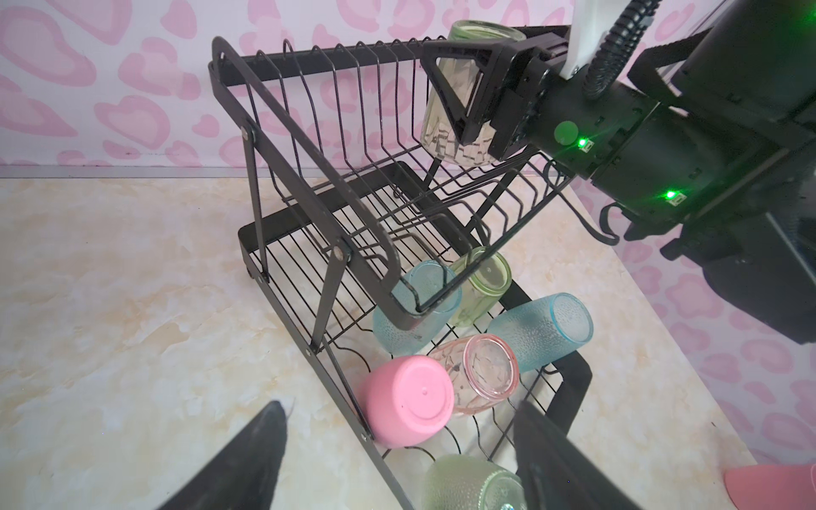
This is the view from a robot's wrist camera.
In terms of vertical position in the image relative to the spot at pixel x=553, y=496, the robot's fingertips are further up.
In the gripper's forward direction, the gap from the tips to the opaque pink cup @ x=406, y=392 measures 10cm.
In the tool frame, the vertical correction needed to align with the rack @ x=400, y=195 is 5cm down.
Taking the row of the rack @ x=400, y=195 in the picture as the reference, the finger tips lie below it.
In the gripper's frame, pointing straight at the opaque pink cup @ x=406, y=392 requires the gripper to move down.
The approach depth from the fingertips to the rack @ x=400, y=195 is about 43cm.
